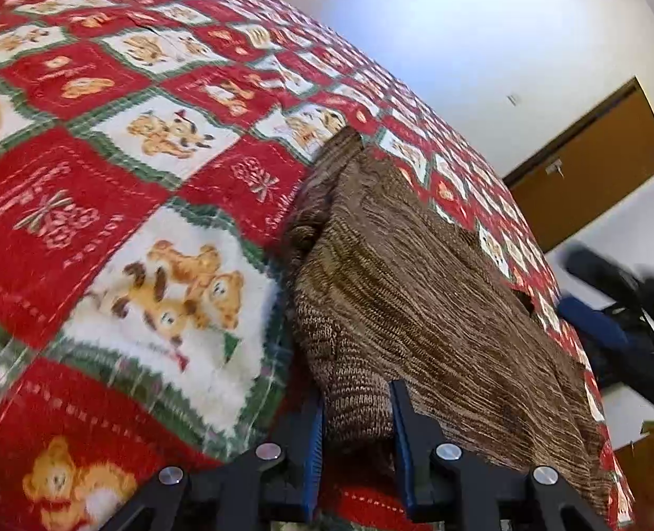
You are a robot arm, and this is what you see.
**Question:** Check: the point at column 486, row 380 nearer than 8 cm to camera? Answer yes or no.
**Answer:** No

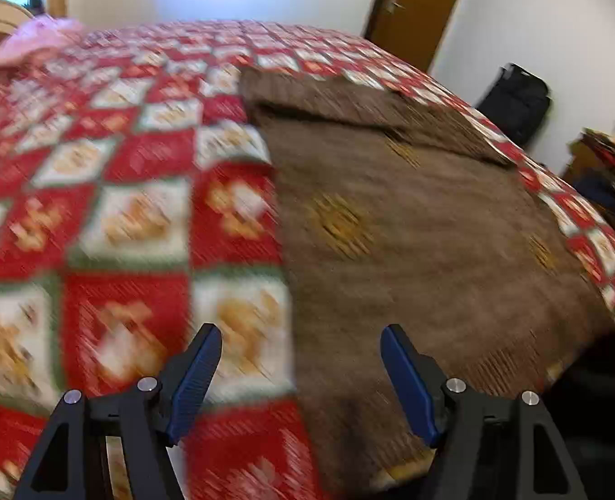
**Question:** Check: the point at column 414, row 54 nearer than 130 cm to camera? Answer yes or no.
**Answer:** No

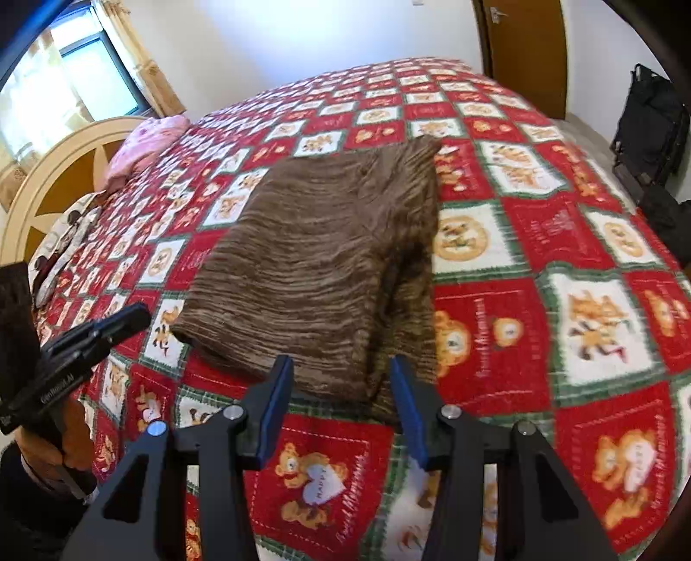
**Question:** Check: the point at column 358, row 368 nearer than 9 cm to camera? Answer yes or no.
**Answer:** No

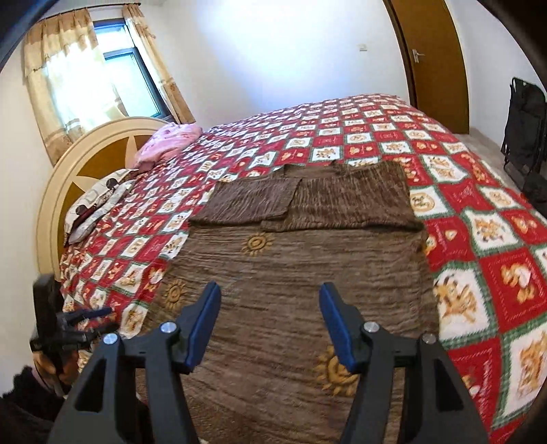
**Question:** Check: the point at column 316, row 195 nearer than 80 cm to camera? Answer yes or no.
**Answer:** Yes

